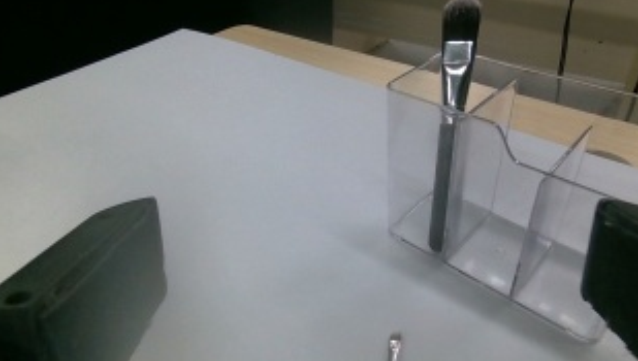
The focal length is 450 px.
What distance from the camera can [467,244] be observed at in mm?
235

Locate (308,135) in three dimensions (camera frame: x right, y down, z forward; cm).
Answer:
(-0.8, -3.9, 38.2)

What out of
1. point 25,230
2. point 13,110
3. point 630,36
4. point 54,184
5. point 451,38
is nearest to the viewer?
point 451,38

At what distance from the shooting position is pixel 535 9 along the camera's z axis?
1295 mm

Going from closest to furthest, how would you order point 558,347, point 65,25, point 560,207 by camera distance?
point 560,207
point 558,347
point 65,25

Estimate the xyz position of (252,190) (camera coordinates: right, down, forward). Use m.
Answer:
(-0.048, 0.007, 0.329)

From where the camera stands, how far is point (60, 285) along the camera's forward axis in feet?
0.207

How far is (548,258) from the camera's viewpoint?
0.200 metres

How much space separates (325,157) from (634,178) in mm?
207

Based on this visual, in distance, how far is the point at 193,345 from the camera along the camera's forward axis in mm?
230

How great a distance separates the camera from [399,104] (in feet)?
0.719

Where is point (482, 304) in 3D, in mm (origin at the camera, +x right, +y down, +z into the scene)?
(86, 65, 233)

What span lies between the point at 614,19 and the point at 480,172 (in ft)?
4.251

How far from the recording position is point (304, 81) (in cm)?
46.5

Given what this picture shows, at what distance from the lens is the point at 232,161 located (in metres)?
0.361

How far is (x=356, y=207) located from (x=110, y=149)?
22.9 centimetres

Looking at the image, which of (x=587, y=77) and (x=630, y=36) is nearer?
(x=630, y=36)

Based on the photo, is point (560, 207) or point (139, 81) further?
point (139, 81)

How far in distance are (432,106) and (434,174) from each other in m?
0.038

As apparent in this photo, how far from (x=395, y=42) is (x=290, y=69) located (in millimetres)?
1332

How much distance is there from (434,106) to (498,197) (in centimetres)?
5.1

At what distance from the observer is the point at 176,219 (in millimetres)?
310

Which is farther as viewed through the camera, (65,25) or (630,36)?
(630,36)
